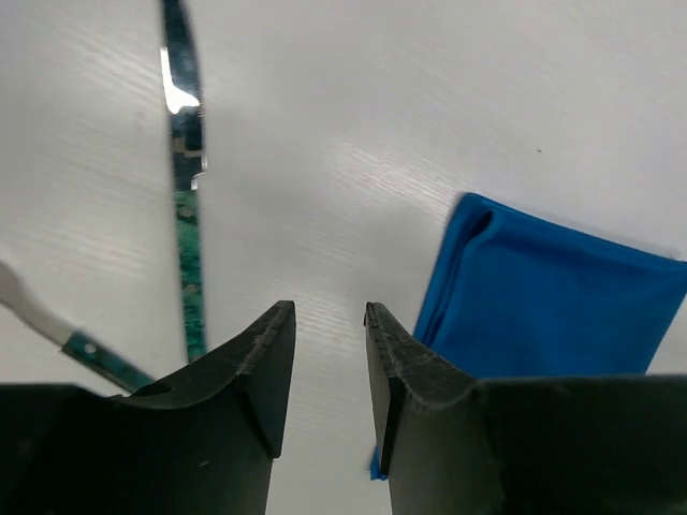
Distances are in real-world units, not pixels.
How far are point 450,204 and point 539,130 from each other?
8.4 centimetres

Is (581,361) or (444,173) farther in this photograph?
(581,361)

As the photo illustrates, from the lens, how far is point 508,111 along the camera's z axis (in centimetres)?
28.4

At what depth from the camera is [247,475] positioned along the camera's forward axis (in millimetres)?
70

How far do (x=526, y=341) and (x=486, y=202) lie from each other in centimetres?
13.2

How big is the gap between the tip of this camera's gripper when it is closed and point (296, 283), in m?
0.13

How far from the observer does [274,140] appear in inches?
9.59

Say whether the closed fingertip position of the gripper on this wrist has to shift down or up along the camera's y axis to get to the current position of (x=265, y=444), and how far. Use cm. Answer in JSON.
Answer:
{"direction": "down", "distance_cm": 2.0}

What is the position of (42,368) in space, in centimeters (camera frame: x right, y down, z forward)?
(-17.6, 6.1, 24.0)

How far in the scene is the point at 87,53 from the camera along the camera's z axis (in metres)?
0.20

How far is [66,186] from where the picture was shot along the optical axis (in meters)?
0.22

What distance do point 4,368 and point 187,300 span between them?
0.10m

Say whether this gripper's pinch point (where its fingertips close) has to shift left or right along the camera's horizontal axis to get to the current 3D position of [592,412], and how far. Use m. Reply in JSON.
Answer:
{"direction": "right", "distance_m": 0.025}

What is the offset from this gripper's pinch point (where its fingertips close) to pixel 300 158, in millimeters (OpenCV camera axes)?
(-22, -79, 102)

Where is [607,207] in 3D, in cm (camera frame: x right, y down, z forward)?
(21.0, -4.5, 33.5)

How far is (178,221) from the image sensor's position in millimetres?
240

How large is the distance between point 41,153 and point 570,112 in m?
0.33

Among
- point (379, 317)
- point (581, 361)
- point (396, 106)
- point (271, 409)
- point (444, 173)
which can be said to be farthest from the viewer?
point (581, 361)

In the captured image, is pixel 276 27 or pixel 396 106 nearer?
pixel 276 27

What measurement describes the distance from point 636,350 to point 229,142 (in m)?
0.40

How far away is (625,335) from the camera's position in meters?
0.38

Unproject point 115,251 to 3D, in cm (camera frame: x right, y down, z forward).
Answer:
(-13.0, -0.7, 23.5)

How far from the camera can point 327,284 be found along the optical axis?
28.1 centimetres

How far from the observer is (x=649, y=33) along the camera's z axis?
0.984ft

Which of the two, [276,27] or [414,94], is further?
[414,94]

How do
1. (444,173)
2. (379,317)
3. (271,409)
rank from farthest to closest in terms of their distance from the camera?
(444,173), (379,317), (271,409)

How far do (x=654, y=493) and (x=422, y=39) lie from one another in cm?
27.2
